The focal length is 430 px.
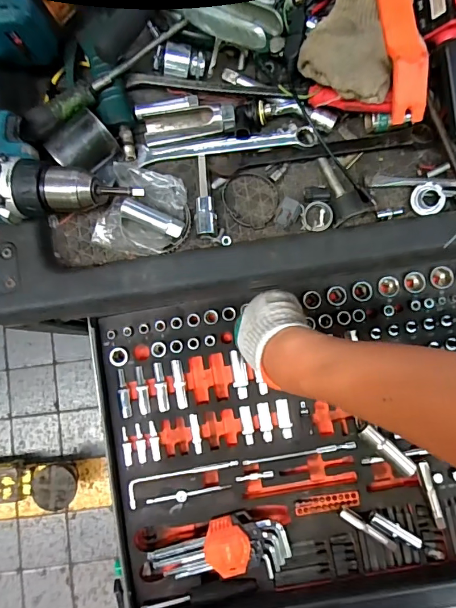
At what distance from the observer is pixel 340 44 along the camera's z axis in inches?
14.77

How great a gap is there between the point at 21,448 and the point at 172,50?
4.241 ft

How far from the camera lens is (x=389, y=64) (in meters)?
0.383

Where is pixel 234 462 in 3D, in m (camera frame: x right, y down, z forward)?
(0.009, 0.208, 0.559)

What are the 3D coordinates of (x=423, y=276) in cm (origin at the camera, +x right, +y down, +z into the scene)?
(26.1, -3.7, 56.8)

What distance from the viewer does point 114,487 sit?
0.546 m

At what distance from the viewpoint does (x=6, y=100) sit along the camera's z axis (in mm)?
420

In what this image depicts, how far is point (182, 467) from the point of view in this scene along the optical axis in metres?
0.555

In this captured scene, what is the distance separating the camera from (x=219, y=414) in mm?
569

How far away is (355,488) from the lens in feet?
1.797

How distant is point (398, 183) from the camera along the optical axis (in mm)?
427

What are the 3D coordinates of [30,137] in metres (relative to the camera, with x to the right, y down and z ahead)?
(-0.188, -0.158, 0.405)

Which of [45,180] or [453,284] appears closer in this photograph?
[45,180]

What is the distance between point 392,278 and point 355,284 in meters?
0.051

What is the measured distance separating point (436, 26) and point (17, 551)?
157.3 centimetres

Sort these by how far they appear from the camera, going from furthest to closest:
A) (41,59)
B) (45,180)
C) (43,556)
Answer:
1. (43,556)
2. (41,59)
3. (45,180)

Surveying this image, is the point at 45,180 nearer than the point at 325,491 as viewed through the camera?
Yes

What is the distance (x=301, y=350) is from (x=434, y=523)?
13.31 inches

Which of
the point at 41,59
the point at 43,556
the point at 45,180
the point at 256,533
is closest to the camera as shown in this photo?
the point at 45,180

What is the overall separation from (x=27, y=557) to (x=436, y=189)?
1.466 meters

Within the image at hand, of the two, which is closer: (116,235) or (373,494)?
(116,235)

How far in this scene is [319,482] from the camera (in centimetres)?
55.5

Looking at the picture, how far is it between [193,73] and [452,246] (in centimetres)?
30.5
